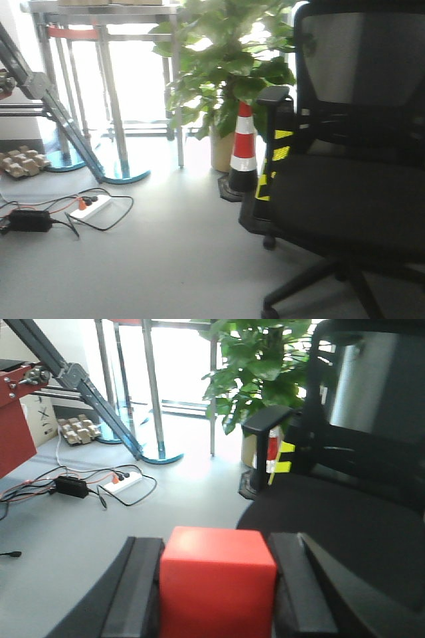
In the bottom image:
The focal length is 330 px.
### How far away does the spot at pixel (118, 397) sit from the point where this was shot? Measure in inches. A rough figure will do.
roughly 89 inches

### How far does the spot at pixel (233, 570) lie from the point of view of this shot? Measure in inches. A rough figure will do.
roughly 3 inches

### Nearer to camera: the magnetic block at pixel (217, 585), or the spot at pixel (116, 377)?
the magnetic block at pixel (217, 585)

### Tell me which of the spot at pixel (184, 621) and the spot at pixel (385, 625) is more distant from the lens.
the spot at pixel (184, 621)

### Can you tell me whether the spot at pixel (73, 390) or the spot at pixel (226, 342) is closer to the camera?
the spot at pixel (73, 390)

